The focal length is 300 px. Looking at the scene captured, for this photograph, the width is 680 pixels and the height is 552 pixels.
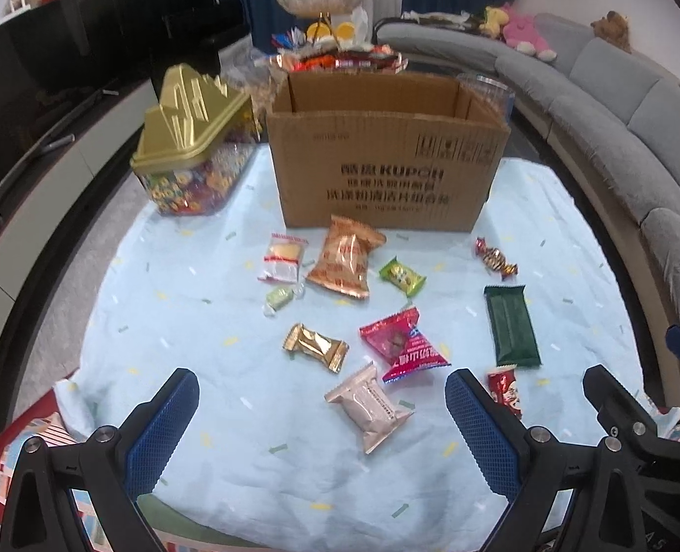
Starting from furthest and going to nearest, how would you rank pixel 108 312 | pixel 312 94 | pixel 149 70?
pixel 149 70 > pixel 312 94 > pixel 108 312

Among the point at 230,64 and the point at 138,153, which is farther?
the point at 230,64

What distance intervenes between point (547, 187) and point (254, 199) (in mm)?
478

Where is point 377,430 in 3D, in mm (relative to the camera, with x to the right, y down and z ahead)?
(29, 115, 205)

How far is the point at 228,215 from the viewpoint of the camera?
14.87 inches

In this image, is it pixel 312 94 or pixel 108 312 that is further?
pixel 312 94

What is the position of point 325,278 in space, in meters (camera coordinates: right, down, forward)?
(-0.014, 0.003, 0.304)

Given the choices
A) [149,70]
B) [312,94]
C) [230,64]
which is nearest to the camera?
[312,94]

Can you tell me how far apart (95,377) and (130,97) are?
4.918 feet

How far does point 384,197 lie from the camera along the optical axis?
31.3 centimetres

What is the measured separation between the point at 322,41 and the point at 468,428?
1030 millimetres

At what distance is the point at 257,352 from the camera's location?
10.53 inches

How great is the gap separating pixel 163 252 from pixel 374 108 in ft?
1.107

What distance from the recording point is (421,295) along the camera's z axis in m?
0.302

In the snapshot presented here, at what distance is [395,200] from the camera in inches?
12.43

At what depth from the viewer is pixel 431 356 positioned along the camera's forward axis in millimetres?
236

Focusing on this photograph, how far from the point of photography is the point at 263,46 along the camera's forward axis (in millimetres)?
1943

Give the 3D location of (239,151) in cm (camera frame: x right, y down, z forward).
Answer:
(-15.0, -18.9, 41.0)

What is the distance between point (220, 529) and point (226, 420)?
10.5cm

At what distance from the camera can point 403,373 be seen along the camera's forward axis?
0.231 meters

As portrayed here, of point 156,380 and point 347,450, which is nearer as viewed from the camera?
point 347,450

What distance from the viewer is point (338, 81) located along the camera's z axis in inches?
12.92

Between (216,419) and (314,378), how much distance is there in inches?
3.82
